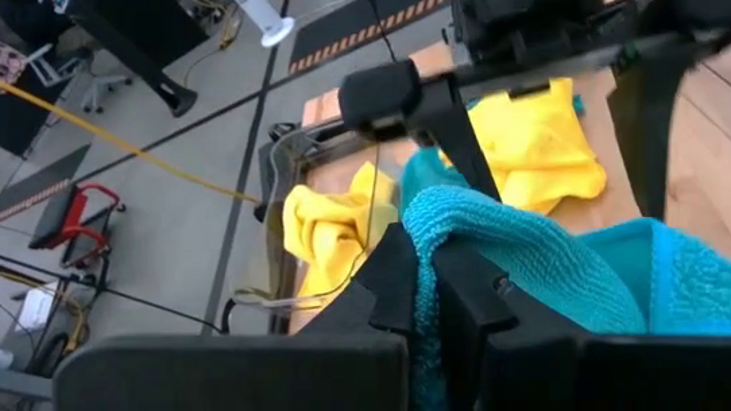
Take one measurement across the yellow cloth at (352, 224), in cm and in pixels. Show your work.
Physical size: about 14.3 cm
Edges: (285, 245), (396, 212)
Apparent size = sqrt((396 - 285)^2 + (245 - 212)^2) = 116 px
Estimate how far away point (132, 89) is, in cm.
445.0
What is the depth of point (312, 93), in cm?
263.3
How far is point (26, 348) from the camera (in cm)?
230.4
